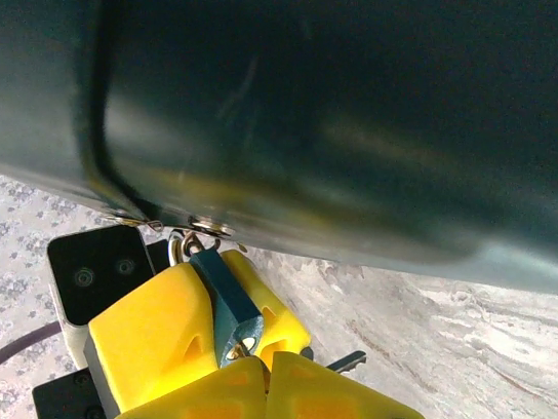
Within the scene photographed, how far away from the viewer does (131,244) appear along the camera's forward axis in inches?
7.38

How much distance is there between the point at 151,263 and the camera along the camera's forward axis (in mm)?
189

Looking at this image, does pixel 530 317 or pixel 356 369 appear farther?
pixel 356 369

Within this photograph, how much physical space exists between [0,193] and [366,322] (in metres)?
0.744

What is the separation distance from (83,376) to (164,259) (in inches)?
2.53

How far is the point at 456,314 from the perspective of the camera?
0.210 meters

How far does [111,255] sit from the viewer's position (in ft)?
0.589

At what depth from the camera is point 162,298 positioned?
0.097 metres

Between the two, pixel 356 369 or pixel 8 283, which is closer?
pixel 356 369

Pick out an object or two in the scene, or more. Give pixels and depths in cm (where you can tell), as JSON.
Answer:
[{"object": "key", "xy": [348, 362]}, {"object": "padlock", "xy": [229, 298], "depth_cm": 9.4}]

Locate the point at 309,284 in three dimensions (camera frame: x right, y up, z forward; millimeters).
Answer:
(34, -85, 452)

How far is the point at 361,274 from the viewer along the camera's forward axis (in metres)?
0.306

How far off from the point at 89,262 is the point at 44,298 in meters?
0.642

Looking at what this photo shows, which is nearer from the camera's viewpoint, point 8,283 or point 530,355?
point 530,355

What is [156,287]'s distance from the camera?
0.326ft

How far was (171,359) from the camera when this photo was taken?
0.091 meters

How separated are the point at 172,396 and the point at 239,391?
0.012m

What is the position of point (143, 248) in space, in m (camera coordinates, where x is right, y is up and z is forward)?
(-0.066, -0.019, 0.190)
